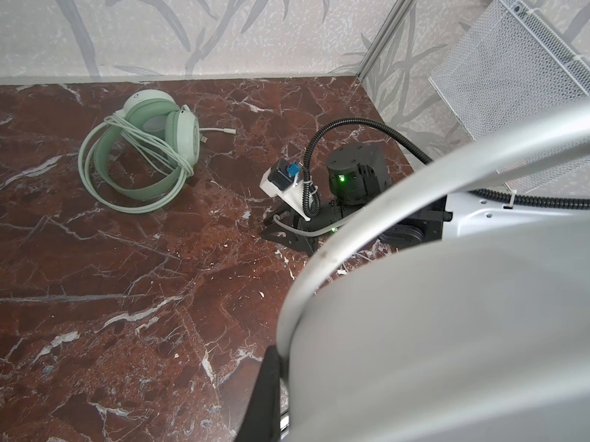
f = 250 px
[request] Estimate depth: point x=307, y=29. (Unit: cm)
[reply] 69.1
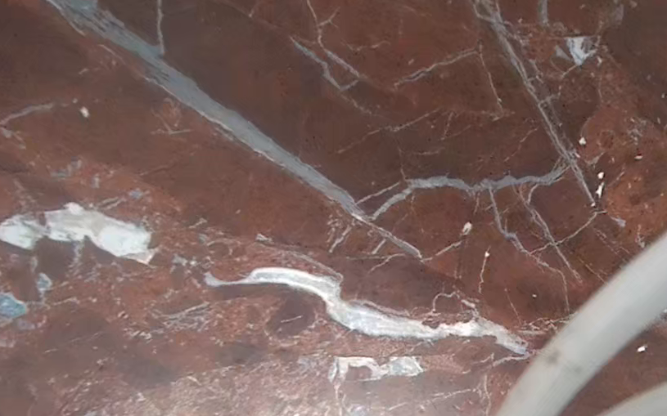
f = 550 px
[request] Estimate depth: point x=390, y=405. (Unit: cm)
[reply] 21.8
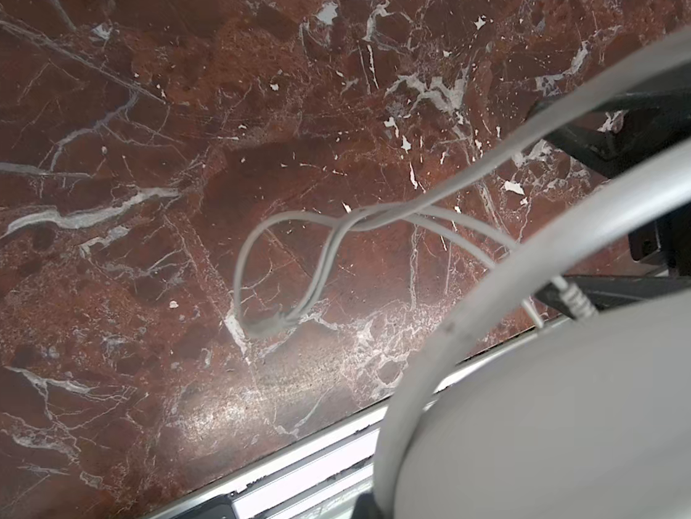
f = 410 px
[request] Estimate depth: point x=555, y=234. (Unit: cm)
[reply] 5.8
